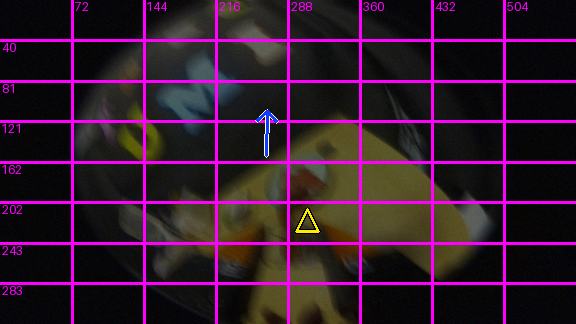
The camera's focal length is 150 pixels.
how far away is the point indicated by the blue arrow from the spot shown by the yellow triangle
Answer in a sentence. Between the spot shown by the yellow triangle and the point indicated by the blue arrow, the distance is 50.1cm.
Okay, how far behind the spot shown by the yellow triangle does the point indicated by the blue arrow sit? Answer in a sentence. The depth of the point indicated by the blue arrow minus the depth of the spot shown by the yellow triangle comes out to 27.1cm.
